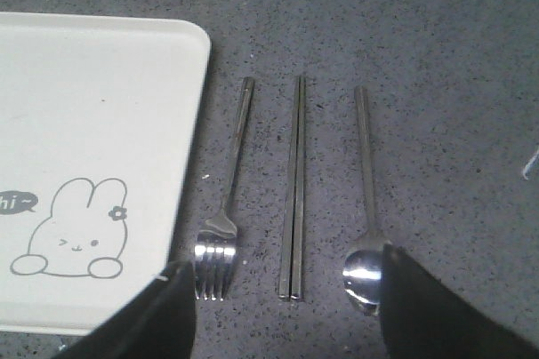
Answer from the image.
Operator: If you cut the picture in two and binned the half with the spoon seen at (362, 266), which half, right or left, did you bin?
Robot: right
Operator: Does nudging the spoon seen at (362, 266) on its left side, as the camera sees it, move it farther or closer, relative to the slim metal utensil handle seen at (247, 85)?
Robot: farther
